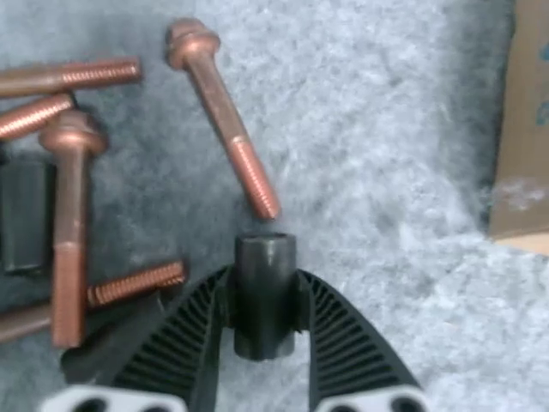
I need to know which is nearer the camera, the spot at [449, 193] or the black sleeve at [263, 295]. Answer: the black sleeve at [263, 295]
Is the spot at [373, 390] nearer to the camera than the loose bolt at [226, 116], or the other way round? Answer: the spot at [373, 390]
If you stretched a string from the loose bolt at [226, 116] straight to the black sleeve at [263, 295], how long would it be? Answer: 2.5 inches
